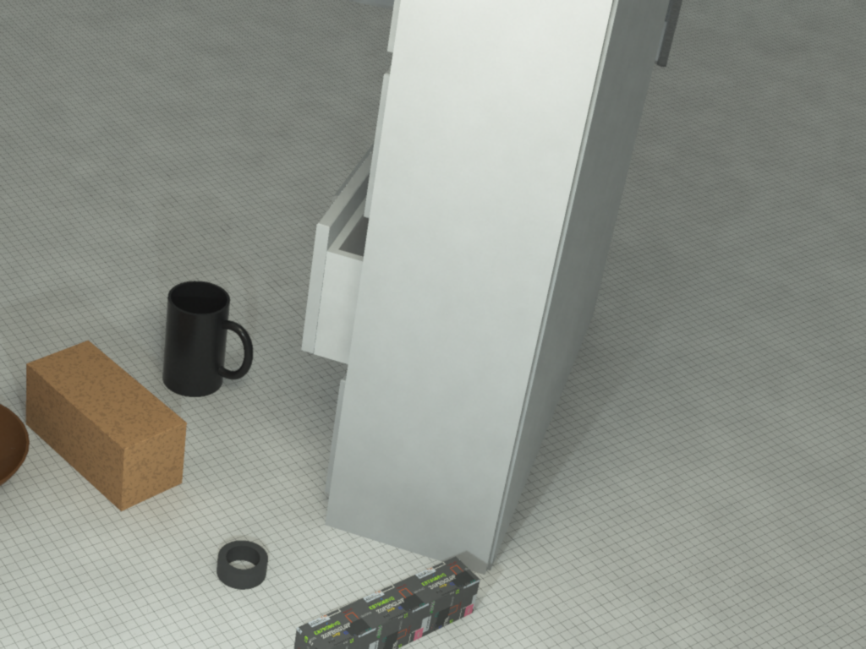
**How long is the box at x=105, y=424 in reality? Reply in plain English.**
Looks like 0.19 m.

**Would the mug go between two walls 0.2 m apart?**
yes

**What's the spatial distance between the box at x=105, y=424 and the roll of tape at x=242, y=575? Reply in plain English.**
~0.20 m

**distance camera the mug
Reply in plain English.**
About 1.72 m from the camera.

**0.055 m wide hole, the box at x=105, y=424 pass or not**
no

